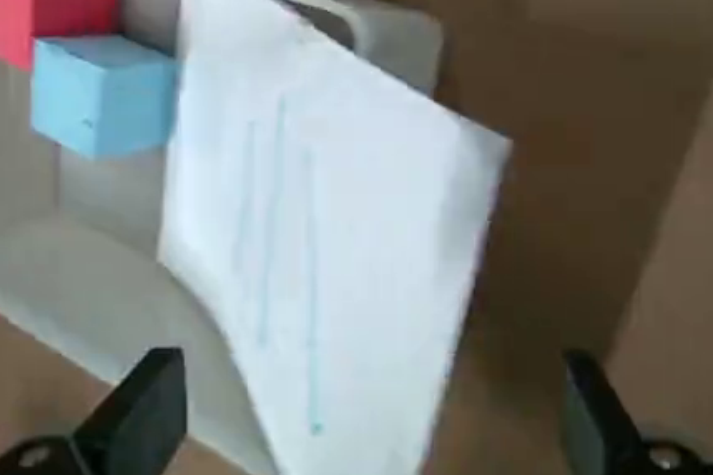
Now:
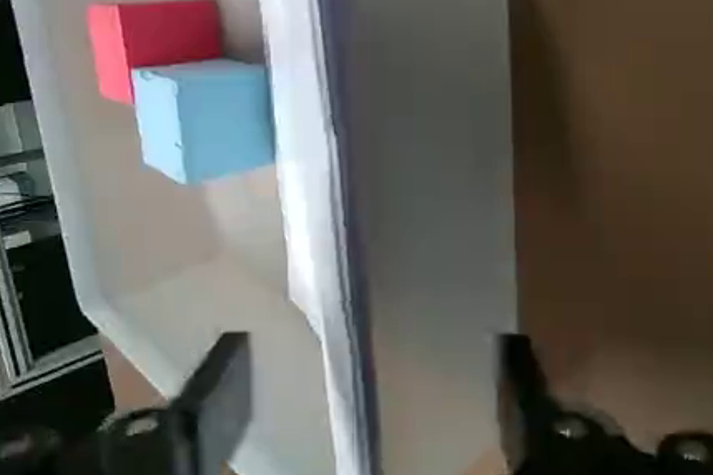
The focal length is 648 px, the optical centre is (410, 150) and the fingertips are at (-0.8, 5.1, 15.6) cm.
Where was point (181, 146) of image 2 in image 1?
[94, 127]
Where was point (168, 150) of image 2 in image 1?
[72, 125]
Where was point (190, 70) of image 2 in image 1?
[102, 52]
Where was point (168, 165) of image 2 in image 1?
[70, 138]
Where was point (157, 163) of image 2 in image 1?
[51, 133]
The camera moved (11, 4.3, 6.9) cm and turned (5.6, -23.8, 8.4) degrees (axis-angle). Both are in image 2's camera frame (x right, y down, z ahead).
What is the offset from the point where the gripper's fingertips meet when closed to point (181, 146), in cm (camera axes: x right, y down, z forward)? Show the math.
In image 1: (94, 127)
Lens distortion: small
With the camera's turn undone = (94, 127) rotated by (-5.6, 23.8, -8.4) degrees = (388, 213)
Shift in x = 388 - 181 = 207 px
Pixels from centre = 388 - 410 = -22 px
Depth = (focal length * move right - pixels from centre * move ahead) / shift = (648 * 11 - (-22) * 6.9) / 207 = (7128 - (-151.8)) / 207 = 7279.8 / 207 = 35.2 cm
Right of the camera = (x - centre x) * depth / focal length = (181 - 410) * 35.2 / 648 = -12.4 cm
Down from the camera = (y - centre y) * depth / focal length = (146 - 150) * 35.2 / 648 = -0.2 cm
Offset = (right, down, depth) - fingertips = (-12.4, -0.2, 35.2) - (-0.8, 5.1, 15.6) = (-11.6, -5.3, 19.6) cm
Would closing now pinch that exact spot? no
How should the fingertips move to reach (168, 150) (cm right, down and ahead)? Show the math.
In image 1: (72, 125)
Lens distortion: small
With the camera's turn undone = (72, 125) rotated by (-5.6, 23.8, -8.4) degrees = (371, 214)
Shift in x = 371 - 168 = 203 px
Pixels from centre = 371 - 410 = -39 px
Depth = (focal length * move right - pixels from centre * move ahead) / shift = (648 * 11 - (-39) * 6.9) / 203 = (7128 - (-269.1)) / 203 = 7397.1 / 203 = 36.4 cm
Right of the camera = (x - centre x) * depth / focal length = (168 - 410) * 36.4 / 648 = -13.6 cm
Down from the camera = (y - centre y) * depth / focal length = (150 - 150) * 36.4 / 648 = 0.0 cm
Offset = (right, down, depth) - fingertips = (-13.6, 0.0, 36.4) - (-0.8, 5.1, 15.6) = (-12.8, -5.1, 20.8) cm
Would closing now pinch that exact spot? no
